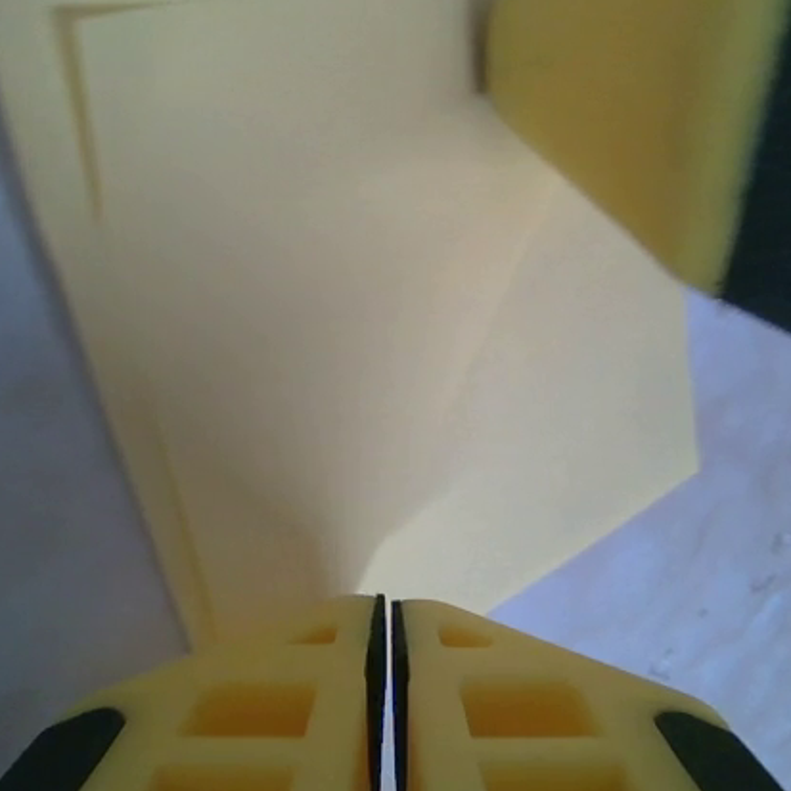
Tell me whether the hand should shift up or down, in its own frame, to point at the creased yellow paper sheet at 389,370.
up
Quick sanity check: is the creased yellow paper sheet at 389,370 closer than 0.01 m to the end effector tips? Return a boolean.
false
